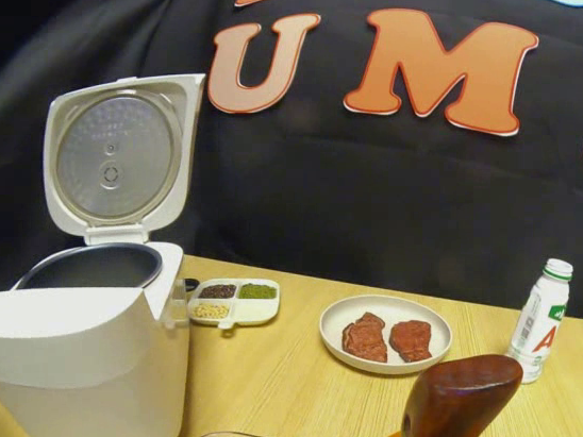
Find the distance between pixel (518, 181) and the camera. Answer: 57.2 cm.
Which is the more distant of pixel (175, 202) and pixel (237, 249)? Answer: Pixel (237, 249).
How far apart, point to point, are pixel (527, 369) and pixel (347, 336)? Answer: 26.4 cm.
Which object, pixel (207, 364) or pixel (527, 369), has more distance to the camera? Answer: Pixel (207, 364).
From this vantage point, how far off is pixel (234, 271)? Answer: 76.3 cm.
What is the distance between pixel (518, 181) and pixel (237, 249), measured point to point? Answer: 67.8 cm.
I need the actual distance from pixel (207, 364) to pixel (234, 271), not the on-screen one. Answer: 34.2 cm.
